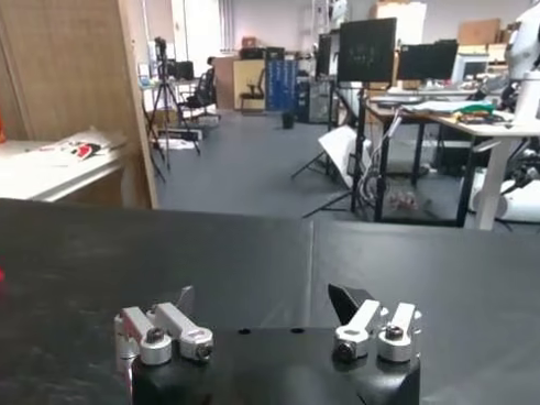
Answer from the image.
How far does the point at (483, 25) lie from the point of view of this shot in centimetres? Return JSON. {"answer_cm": 596}
what depth is the point at (87, 124) at
[centimetres] Return JSON. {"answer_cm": 144}
How far are the point at (313, 285) and the point at (483, 25) from each other in centimetres? Return JSON. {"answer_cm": 704}
How much distance separates the camera from the point at (497, 289) in centimetres? Return JSON. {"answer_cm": 44}
Out of the point at (321, 97) and the point at (373, 352), which one is the farther away? Return JSON. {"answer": "point at (321, 97)"}
Please compute the straight-line distance between the point at (373, 352) and the point at (135, 245). [centimetres] Return JSON. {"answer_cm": 46}
In terms of depth, which comes first from the camera: the point at (135, 245) or the point at (313, 285)? Return JSON. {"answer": "point at (313, 285)"}
